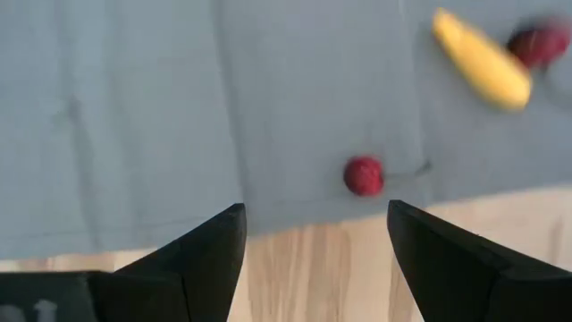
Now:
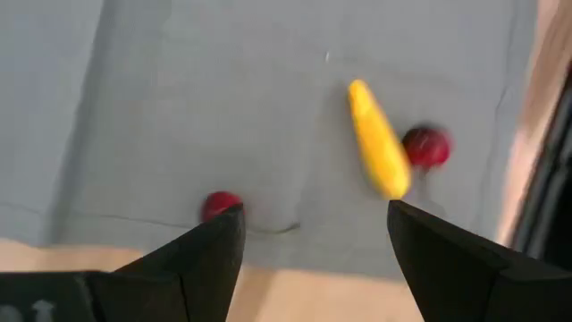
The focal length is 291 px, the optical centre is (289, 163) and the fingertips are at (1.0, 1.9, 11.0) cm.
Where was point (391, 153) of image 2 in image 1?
[501, 67]
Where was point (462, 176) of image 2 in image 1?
out of view
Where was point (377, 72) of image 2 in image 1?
out of view
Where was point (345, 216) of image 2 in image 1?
[473, 140]
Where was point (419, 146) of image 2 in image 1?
[529, 46]
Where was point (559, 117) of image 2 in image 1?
out of view
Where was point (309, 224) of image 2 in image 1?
[440, 158]
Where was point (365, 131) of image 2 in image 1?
[464, 58]
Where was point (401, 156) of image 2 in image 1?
[512, 64]
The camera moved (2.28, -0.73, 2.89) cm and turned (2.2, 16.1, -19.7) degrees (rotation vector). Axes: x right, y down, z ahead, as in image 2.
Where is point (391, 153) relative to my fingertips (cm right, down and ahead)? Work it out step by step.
Match in image 1: (501, 67)
Lens distortion: small, but the point shifts too little to triangulate reliably
Estimated depth ≈ 14.9 cm
Right of the camera = (x - centre x) × depth / focal length = (391 - 289) × 14.9 / 291 = 5.2 cm
Down from the camera = (y - centre y) × depth / focal length = (153 - 163) × 14.9 / 291 = -0.5 cm
From the fingertips = (right, down, depth) - fingertips = (5.2, -0.5, 14.9) - (1.0, 1.9, 11.0) = (4.2, -2.4, 3.9) cm
Between the fingers? no
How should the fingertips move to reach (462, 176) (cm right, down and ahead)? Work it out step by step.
Match in image 1: out of view, so can't triangulate
Estimated depth ≈ 16.7 cm
Right of the camera ≈ 10.1 cm
Down from the camera ≈ 0.7 cm
From the fingertips = (right, down, depth) - fingertips = (10.1, 0.7, 16.7) - (1.0, 1.9, 11.0) = (9.1, -1.2, 5.7) cm
Between the fingers? no
